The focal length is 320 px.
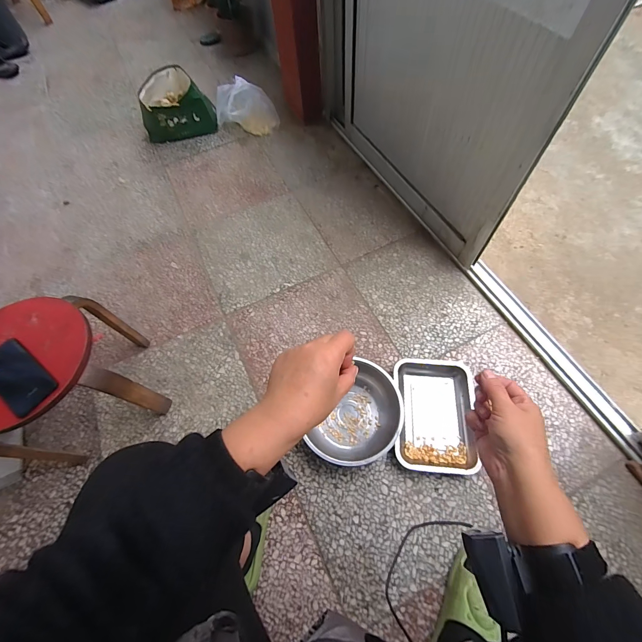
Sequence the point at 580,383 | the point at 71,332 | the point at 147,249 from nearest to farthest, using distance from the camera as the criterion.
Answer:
1. the point at 71,332
2. the point at 580,383
3. the point at 147,249

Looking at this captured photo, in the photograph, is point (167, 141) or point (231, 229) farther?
point (167, 141)

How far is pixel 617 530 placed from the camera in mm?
693

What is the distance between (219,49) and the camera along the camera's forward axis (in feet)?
6.091

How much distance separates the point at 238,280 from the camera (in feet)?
3.379

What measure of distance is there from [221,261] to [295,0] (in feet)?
3.009

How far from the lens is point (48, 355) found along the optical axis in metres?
0.590

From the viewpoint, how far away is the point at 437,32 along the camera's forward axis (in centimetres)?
71.6

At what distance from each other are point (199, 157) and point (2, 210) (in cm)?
79.8

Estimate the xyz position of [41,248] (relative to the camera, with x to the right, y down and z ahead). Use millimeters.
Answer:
(-1010, -261, 1140)

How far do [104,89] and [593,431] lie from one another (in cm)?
262.2

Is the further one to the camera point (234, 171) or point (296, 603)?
point (234, 171)

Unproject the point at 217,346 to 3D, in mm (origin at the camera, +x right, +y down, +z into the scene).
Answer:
(-301, 73, 918)

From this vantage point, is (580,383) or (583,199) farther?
(583,199)

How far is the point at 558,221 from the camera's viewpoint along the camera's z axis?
1.251 meters

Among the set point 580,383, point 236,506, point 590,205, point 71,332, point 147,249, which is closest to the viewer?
point 236,506

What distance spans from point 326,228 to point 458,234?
433mm

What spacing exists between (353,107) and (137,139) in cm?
102.5

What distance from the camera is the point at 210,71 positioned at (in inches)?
69.91

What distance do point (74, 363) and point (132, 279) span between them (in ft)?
1.797

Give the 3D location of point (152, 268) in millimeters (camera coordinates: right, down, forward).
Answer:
(-573, -178, 1076)

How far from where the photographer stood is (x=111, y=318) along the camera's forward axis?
0.767 meters

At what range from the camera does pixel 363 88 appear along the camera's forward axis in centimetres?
109.9
